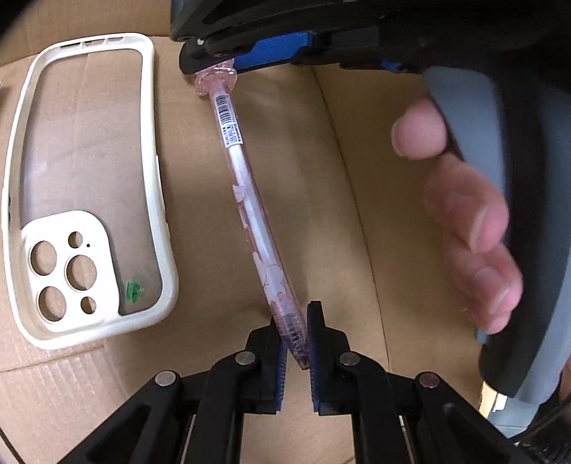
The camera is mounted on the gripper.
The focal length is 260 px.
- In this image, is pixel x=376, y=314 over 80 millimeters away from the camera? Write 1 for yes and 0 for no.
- 1
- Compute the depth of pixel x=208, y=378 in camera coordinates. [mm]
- From where the picture was taken, pixel x=208, y=378 is about 63 millimeters away.
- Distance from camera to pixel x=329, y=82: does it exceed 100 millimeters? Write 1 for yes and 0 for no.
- 1
